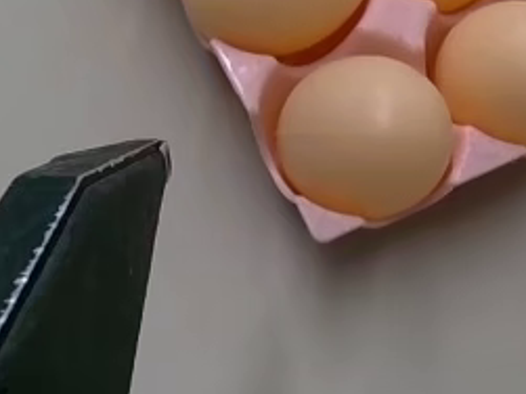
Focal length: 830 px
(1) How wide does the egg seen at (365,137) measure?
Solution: About 40 millimeters across.
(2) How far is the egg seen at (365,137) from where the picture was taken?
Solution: 182 millimeters from the camera.
